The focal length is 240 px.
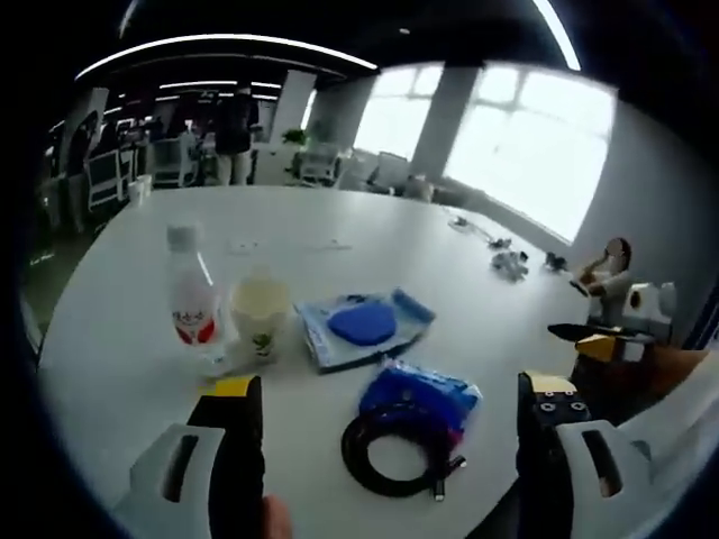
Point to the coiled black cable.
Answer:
(388, 455)

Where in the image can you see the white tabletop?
(146, 253)

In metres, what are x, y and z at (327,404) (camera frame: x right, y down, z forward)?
(-0.062, 0.143, 0.234)

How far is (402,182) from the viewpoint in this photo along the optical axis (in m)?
2.443

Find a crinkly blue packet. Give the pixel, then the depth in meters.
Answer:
(419, 392), 0.251 meters

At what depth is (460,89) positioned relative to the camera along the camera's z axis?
2189 millimetres

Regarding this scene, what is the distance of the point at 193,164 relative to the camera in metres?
1.886

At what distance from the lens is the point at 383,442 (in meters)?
0.209

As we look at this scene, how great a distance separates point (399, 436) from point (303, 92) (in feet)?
20.216

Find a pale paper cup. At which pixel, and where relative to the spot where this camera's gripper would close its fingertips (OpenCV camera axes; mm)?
(260, 317), offset (-118, -11, 86)

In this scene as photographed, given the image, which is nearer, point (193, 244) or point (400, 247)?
point (193, 244)

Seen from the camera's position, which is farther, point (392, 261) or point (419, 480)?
point (392, 261)

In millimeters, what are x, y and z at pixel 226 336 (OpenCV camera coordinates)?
(-208, 79, 261)

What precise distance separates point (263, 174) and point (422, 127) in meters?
2.210

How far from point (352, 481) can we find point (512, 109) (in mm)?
2962

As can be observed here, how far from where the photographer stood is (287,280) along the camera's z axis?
0.405m

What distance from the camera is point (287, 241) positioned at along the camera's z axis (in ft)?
1.716

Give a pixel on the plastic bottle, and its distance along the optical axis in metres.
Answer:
(191,301), 0.153 metres

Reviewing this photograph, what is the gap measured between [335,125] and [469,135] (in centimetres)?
352.0

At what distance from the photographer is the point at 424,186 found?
2159 millimetres

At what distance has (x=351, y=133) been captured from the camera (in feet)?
13.596

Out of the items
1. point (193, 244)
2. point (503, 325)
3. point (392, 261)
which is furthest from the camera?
point (392, 261)
